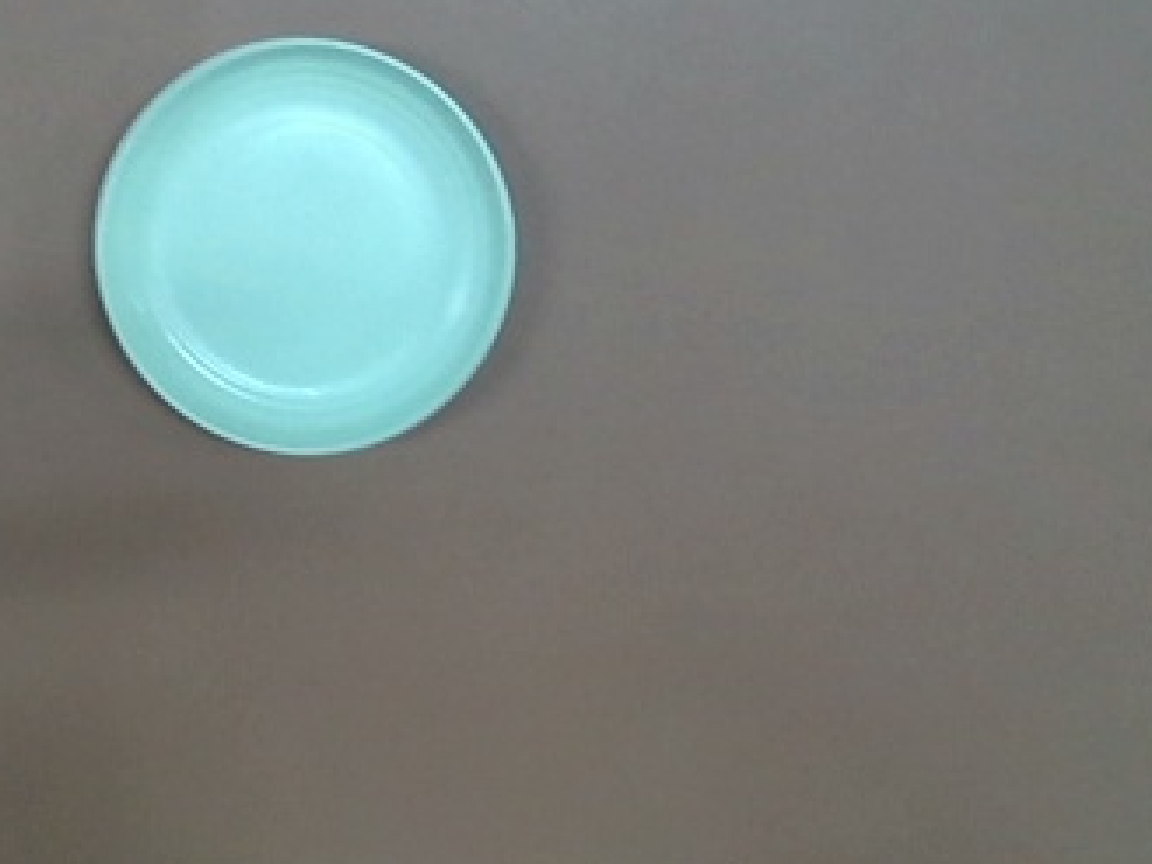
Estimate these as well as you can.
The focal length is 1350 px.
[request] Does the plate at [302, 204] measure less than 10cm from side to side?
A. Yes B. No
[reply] B. No
